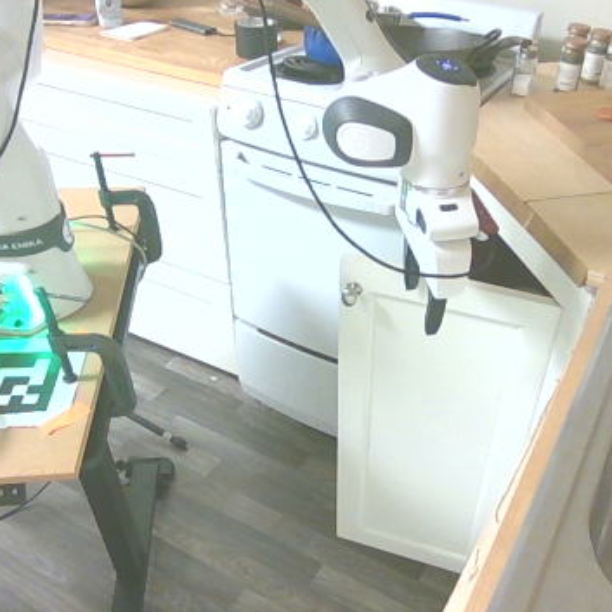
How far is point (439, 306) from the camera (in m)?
0.90
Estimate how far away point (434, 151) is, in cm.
76.8
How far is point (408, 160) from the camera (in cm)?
77.8
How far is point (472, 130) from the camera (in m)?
0.77
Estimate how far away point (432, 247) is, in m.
0.80
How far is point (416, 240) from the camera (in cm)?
88.5
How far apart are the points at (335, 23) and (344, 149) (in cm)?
16.1
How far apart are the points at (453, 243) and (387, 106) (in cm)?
17.2
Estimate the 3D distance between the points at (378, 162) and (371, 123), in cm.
4.6
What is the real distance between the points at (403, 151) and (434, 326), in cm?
26.4
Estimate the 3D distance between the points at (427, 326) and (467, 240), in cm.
16.6
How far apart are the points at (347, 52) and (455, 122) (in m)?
0.19
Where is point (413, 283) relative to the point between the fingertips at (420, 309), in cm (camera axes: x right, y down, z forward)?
-0.8, -3.8, 2.0
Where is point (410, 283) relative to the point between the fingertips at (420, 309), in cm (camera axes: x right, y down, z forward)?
-1.4, -3.8, 1.8
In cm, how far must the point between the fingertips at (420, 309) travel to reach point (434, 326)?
4.8
